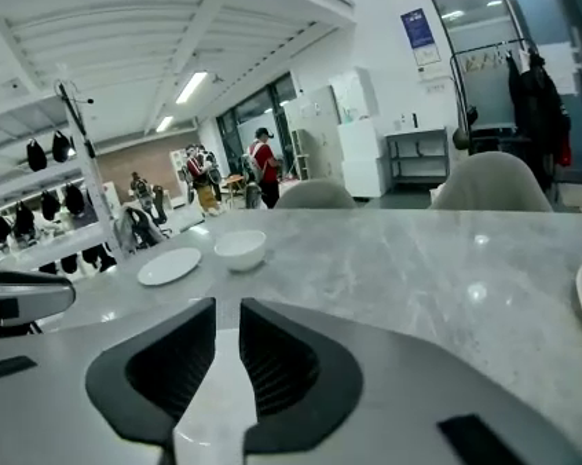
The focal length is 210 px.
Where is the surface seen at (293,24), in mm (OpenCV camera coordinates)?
(272, -2977, 2211)

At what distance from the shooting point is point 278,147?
4.402 meters

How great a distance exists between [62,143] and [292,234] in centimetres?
176.0

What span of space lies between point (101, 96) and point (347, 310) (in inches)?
160.59

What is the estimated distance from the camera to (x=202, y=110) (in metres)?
4.037

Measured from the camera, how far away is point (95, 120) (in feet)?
8.315

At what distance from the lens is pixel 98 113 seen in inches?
93.04

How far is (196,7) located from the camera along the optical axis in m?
1.234

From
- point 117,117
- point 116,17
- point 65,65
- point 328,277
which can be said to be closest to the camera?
point 328,277

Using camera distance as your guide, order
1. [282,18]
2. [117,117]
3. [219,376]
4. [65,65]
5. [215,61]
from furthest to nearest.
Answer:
[117,117], [215,61], [282,18], [65,65], [219,376]

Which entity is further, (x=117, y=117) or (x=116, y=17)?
(x=117, y=117)

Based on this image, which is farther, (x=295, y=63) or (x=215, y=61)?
(x=295, y=63)

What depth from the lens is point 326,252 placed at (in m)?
0.402

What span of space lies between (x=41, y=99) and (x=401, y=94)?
11.460ft

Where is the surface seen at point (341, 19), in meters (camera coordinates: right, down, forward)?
(0.888, -2.655, 1.965)

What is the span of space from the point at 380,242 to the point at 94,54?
3049mm

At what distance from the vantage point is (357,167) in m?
2.725

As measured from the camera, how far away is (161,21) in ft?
3.924

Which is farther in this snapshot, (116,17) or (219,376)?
(116,17)

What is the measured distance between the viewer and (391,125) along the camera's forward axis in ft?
8.532

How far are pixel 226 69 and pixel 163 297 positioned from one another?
4.185 metres

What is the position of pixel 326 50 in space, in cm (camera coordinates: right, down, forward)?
(73.8, -270.1, 255.3)

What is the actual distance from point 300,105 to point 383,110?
1.202 metres
